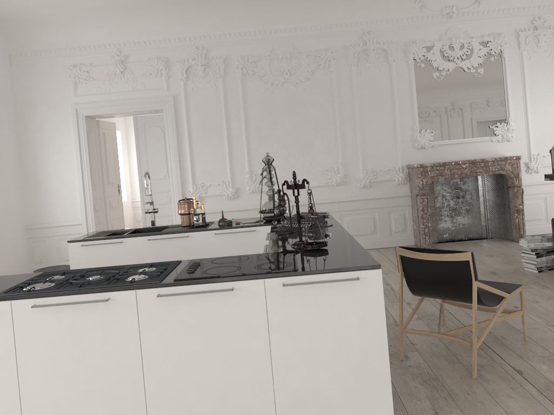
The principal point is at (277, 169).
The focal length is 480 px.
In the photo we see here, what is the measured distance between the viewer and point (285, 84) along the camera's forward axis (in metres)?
7.29

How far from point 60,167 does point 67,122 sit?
69cm

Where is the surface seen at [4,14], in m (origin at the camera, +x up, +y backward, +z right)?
(2.15, -6.64, -3.78)

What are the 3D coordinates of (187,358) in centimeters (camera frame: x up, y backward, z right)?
(-93, -235, -44)

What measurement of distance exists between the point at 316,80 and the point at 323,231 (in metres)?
4.12

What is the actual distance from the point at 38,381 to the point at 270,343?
3.80 feet

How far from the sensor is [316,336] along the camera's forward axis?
7.69 ft

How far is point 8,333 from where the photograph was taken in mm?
2352

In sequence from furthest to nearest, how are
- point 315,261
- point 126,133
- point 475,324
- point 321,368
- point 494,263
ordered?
point 126,133
point 494,263
point 475,324
point 315,261
point 321,368

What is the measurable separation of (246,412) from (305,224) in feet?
5.50

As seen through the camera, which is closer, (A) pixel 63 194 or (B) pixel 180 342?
(B) pixel 180 342

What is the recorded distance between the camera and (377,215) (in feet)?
23.9

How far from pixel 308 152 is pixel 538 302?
12.7 feet

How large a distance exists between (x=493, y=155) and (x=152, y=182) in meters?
5.39

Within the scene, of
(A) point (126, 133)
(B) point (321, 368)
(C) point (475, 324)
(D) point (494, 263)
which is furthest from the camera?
(A) point (126, 133)

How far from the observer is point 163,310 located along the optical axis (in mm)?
2347

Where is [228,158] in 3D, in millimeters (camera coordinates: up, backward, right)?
(171, -7280, -745)

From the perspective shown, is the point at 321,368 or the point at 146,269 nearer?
the point at 321,368

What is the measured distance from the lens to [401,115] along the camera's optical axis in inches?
287

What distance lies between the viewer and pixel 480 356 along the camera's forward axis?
10.6 feet

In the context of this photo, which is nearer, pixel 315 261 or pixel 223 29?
pixel 315 261

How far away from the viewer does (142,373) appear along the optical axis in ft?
7.71

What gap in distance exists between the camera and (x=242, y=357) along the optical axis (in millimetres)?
2345
